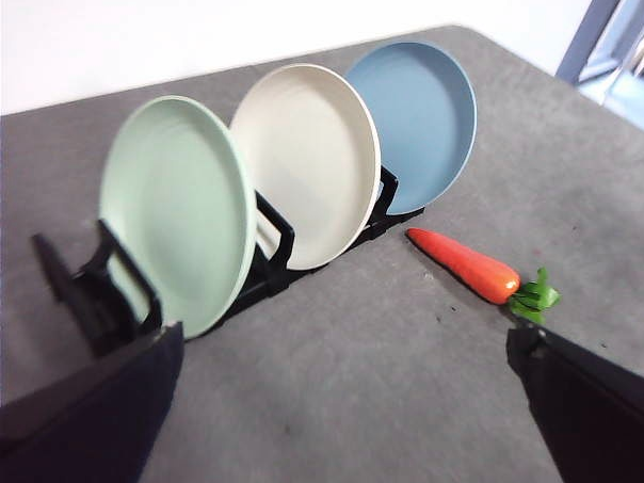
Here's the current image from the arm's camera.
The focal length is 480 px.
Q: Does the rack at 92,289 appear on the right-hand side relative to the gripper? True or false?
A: False
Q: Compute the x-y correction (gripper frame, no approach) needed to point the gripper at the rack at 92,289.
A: Left by 0.231 meters / down by 0.126 meters
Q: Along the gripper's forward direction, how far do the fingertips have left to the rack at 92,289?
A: 0.280 meters
